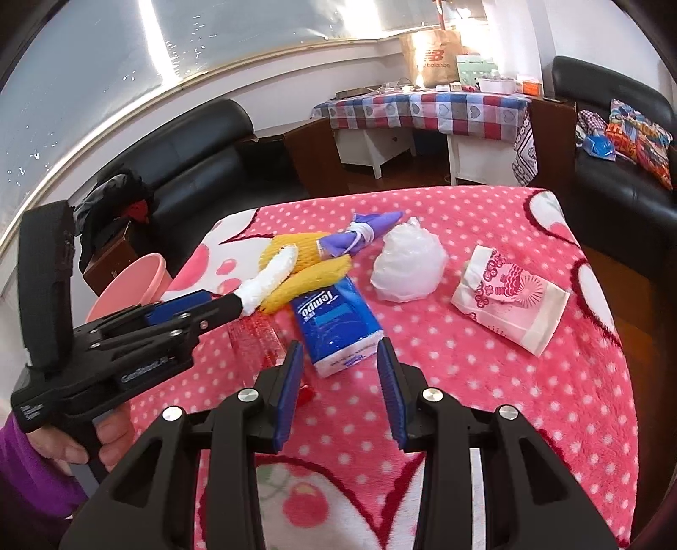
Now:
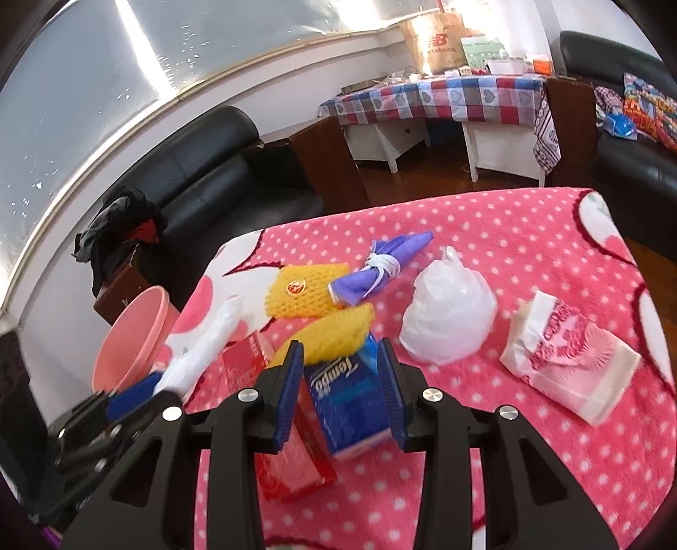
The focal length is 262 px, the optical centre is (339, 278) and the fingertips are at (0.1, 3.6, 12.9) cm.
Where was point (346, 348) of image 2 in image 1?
[328, 283]
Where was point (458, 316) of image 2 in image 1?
[415, 257]
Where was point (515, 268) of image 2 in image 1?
[468, 242]
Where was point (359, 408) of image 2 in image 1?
[337, 325]
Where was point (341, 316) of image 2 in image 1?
[324, 263]
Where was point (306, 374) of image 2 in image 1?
[295, 306]
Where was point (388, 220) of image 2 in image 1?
[367, 203]
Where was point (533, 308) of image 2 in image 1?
[474, 255]
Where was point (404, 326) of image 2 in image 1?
[374, 270]
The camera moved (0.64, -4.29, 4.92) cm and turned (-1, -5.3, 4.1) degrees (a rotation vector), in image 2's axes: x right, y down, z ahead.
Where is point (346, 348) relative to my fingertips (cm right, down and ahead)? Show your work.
Same point in image 1: (328, 283)
Lens distortion: small
Corrected for the turn = (328, 283) rotated by (1, 5.3, -4.1) degrees = (352, 278)
Shift in y = 278 - 348 = -70 px
Pixels from centre = 278 - 278 = 0 px
Depth = (focal length * move down - pixels from centre * move ahead) / shift = (262 * (-4.29) - 0 * 4.92) / (-70) = (-1123.98 - 0) / (-70) = -1123.98 / (-70) = 16.1 cm
Right of the camera = (x - centre x) * depth / focal length = (346 - 339) * 16.1 / 262 = 0.4 cm
Down from the camera = (y - centre y) * depth / focal length = (348 - 278) * 16.1 / 262 = 4.3 cm
Offset = (right, down, depth) - fingertips = (0.4, 4.3, 16.1) - (0.1, 3.6, 12.9) = (0.3, 0.7, 3.2) cm
Is that point where the fingertips would close? no
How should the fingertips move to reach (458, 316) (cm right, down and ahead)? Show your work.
Same point in image 1: (415, 257)
Lens distortion: small
Corrected for the turn = (415, 257) rotated by (1, 5.3, -4.1) degrees = (440, 245)
Shift in y = 245 - 316 = -71 px
Pixels from centre = 245 - 278 = -33 px
Depth = (focal length * move down - pixels from centre * move ahead) / shift = (262 * (-4.29) - (-33) * 4.92) / (-71) = (-1123.98 - (-162.36)) / (-71) = -961.62 / (-71) = 13.5 cm
Right of the camera: about 6.7 cm
Down from the camera: about 2.1 cm
Offset = (right, down, depth) - fingertips = (6.7, 2.1, 13.5) - (0.1, 3.6, 12.9) = (6.6, -1.5, 0.6) cm
Is that point where the fingertips would close? no
